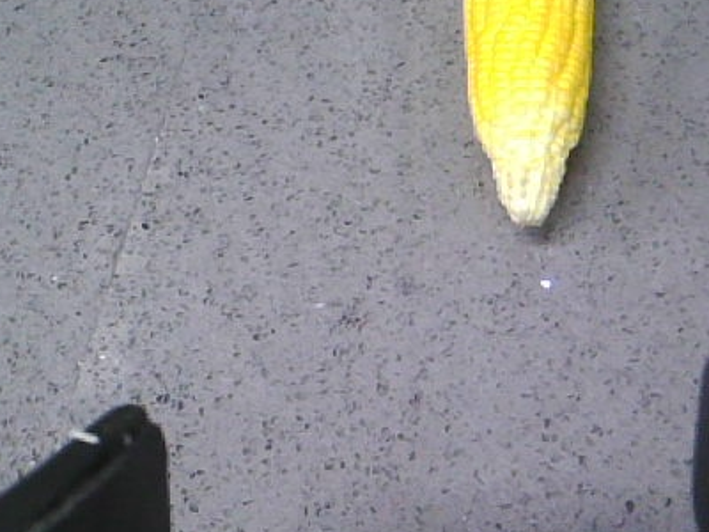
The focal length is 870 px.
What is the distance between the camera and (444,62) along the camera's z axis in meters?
0.346

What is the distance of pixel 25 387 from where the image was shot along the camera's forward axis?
0.292 meters

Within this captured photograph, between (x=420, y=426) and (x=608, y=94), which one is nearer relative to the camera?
(x=420, y=426)

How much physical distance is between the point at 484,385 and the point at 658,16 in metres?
0.179

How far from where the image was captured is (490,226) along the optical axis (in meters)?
0.307

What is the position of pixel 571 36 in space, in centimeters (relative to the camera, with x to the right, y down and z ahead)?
(7.5, -7.9, 29.4)

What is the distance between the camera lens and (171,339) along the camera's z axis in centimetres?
29.6

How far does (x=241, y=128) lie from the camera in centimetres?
33.7

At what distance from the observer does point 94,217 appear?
1.055 ft

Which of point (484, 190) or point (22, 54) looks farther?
point (22, 54)

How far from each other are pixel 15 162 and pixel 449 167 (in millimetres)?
162

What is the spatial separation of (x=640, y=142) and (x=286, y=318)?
0.147 meters

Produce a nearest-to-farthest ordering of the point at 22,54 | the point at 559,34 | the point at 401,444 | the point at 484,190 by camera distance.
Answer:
the point at 401,444
the point at 559,34
the point at 484,190
the point at 22,54

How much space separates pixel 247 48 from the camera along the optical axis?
35.7 cm

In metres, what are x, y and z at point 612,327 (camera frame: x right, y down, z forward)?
(0.085, 0.020, 0.285)

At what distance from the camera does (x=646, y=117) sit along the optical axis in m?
0.325

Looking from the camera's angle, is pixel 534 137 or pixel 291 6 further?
pixel 291 6

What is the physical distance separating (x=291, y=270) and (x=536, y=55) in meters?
0.111

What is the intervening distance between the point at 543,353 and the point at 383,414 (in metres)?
0.055

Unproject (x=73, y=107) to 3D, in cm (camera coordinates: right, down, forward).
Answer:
(-10.9, -6.2, 34.8)

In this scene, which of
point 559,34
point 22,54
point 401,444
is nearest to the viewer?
point 401,444

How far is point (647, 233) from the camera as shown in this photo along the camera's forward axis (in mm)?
301

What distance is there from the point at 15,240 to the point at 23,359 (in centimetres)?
4.7
